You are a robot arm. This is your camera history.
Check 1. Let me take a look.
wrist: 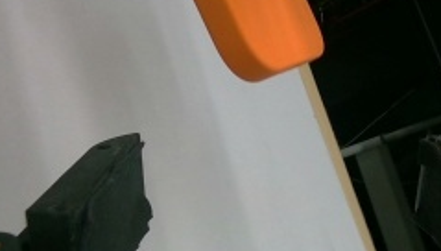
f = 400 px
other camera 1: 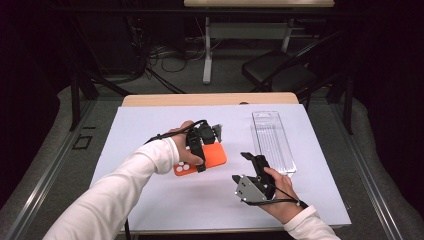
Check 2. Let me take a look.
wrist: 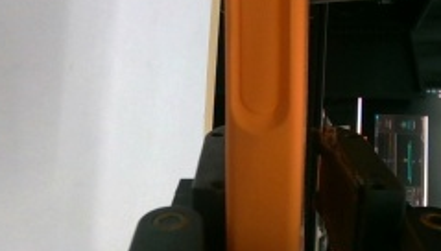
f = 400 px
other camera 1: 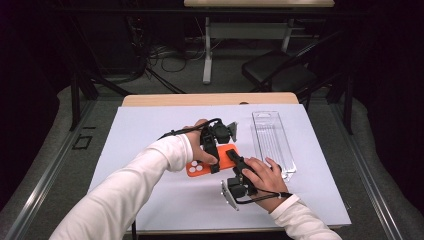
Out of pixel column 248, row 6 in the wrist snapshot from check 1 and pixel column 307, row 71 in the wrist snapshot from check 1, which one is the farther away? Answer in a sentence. I think pixel column 307, row 71 in the wrist snapshot from check 1.
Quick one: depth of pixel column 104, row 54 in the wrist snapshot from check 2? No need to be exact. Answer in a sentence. The camera is 27 centimetres from pixel column 104, row 54 in the wrist snapshot from check 2.
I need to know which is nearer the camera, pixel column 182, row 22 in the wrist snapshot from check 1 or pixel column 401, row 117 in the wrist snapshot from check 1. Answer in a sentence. The closer one is pixel column 182, row 22 in the wrist snapshot from check 1.
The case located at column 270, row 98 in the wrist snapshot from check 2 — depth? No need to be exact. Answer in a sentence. That's 6 centimetres.
